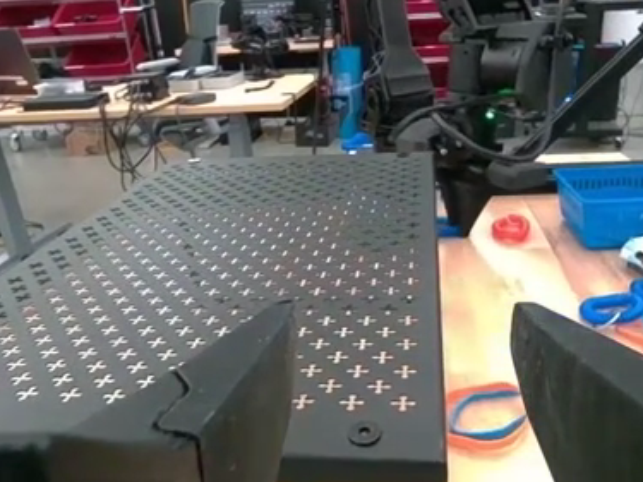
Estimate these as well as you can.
lateral delta fingertips to the black perforated metal stand at (x=237, y=235)
Use cm. Just the number. Use signs: + is right.
=> -7.5
Depth to the black perforated metal stand at (x=237, y=235), please. Use cm. Just the number.
=> 29.6
